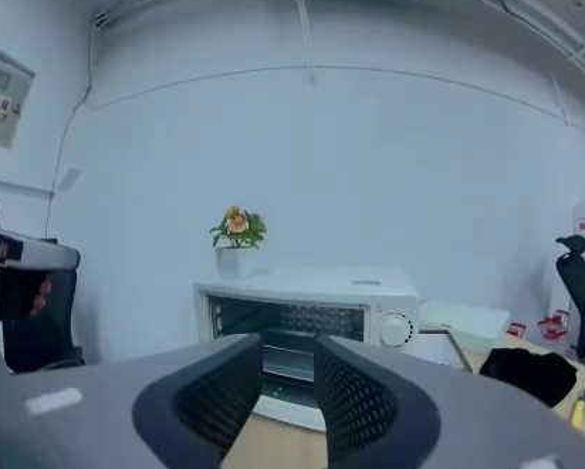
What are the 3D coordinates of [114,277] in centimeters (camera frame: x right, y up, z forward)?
(-112.8, -27.5, 111.7)

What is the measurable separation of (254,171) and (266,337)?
0.832 m

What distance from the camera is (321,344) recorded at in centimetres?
9.7

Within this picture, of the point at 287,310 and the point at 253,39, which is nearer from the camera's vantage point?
the point at 287,310

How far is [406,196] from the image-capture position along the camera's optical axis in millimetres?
1064

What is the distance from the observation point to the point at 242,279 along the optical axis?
1.408 ft

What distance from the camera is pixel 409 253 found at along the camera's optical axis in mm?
1055

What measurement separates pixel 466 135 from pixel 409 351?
57.19 inches

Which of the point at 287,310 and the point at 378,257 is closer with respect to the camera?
the point at 287,310

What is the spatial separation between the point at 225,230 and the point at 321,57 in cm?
131.6

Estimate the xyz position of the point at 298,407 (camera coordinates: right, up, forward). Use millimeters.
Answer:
(12, -324, 339)

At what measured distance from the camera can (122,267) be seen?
111.4cm

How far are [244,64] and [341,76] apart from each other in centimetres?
60.0

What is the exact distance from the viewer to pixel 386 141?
1076mm

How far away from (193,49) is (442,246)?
2.026 m

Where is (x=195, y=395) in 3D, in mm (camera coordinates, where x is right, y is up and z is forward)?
(-34, -57, 61)

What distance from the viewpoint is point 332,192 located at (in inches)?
42.43

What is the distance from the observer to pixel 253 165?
1.097m

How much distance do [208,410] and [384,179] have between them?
1.187 m

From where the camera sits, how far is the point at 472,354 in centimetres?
45.3
